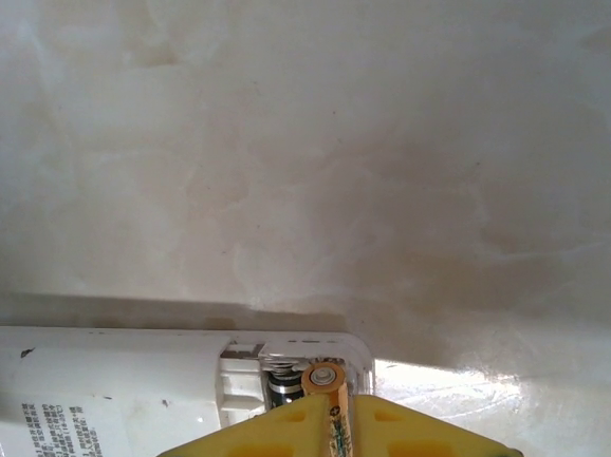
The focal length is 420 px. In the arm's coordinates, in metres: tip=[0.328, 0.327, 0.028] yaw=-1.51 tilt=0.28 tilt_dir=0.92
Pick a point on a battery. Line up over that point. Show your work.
Battery: at (336, 437)
Going straight down, the gripper lands at: (348, 392)
Offset right in the image ≈ 0.000 m
Offset up in the image ≈ -0.005 m
Image right, in the arm's axes = (cos(yaw), sin(yaw)) = (cos(-1.51), sin(-1.51)) = (0.061, -0.998)
Image up, in the arm's axes = (-sin(yaw), cos(yaw)) = (0.998, 0.061)
Move = offset right · image right + offset up · image up = 0.000 · (0.061, -0.998) + (-0.005) · (0.998, 0.061) = (-0.005, 0.000) m
Target = tip + move = (0.328, 0.327) + (-0.005, 0.000) = (0.323, 0.327) m
Length of the move = √((-0.005)² + 0.000²) = 0.005 m
Lined up already (within 0.02 m)? 0.005 < 0.02, so yes
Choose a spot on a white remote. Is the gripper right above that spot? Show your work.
White remote: at (96, 396)
Going straight down, the gripper lands at: (348, 392)
Offset right in the image ≈ -0.063 m
Offset up in the image ≈ -0.002 m
Image right, in the arm's axes = (cos(yaw), sin(yaw)) = (cos(-1.51), sin(-1.51)) = (0.061, -0.998)
Image up, in the arm's axes = (-sin(yaw), cos(yaw)) = (0.998, 0.061)
Move = offset right · image right + offset up · image up = -0.063 · (0.061, -0.998) + (-0.002) · (0.998, 0.061) = (-0.006, 0.063) m
Target = tip + move = (0.328, 0.327) + (-0.006, 0.063) = (0.322, 0.390) m
Length of the move = √((-0.006)² + 0.063²) = 0.063 m
Lined up (within 0.02 m)? 0.063 ≥ 0.02, so no
